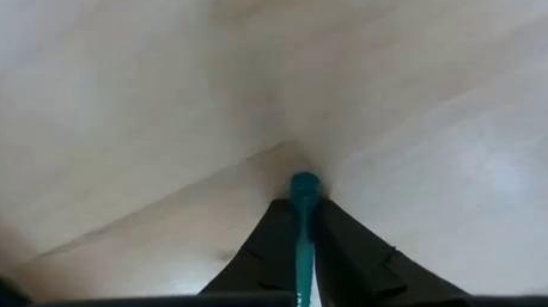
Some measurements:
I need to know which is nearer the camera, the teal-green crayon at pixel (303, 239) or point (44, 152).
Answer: the teal-green crayon at pixel (303, 239)
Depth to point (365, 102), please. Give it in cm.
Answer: about 10 cm
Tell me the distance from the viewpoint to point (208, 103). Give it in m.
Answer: about 0.10 m
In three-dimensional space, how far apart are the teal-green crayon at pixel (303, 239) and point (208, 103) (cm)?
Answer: about 4 cm
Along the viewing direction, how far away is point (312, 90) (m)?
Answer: about 0.10 m
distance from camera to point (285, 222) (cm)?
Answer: about 9 cm
